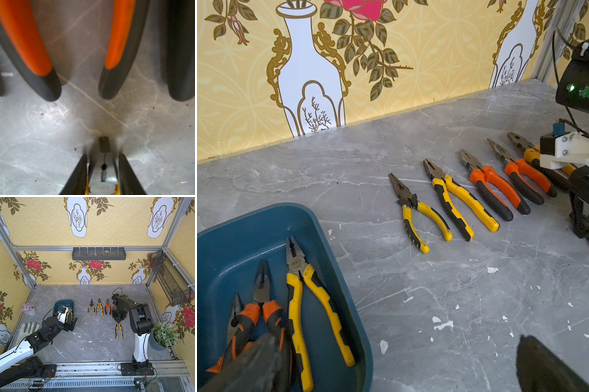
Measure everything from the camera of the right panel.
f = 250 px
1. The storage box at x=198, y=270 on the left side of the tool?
yes
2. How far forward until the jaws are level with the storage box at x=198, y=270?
0.168 meters along the approach axis.
